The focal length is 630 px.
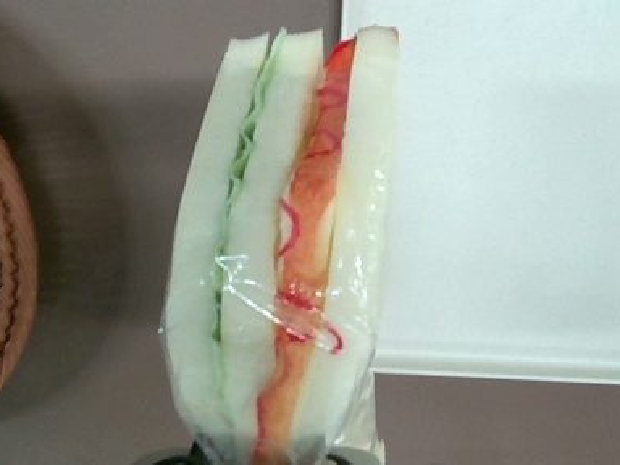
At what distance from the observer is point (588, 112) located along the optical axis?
1.159 feet

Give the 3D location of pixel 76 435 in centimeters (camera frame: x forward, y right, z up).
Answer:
(45.1, -16.3, -14.2)

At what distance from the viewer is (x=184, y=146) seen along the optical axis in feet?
1.241

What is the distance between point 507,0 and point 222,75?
23.1 cm

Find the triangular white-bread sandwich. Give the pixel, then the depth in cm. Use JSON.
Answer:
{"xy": [283, 288], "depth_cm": 13.1}

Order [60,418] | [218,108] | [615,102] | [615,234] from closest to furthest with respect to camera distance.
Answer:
[218,108]
[615,102]
[615,234]
[60,418]

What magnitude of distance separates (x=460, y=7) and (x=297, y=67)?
21.1 cm

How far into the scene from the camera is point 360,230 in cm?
13.7

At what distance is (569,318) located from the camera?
1.298 feet

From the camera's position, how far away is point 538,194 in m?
0.371

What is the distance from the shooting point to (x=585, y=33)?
340 mm

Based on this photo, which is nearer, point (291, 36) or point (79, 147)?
point (291, 36)

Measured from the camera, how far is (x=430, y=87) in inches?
13.96

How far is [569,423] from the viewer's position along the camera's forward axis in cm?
42.4

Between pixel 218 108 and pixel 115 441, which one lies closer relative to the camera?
pixel 218 108

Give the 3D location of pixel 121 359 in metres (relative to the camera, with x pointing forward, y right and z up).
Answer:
(0.428, -0.125, -0.084)

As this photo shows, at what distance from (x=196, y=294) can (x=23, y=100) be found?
295 millimetres
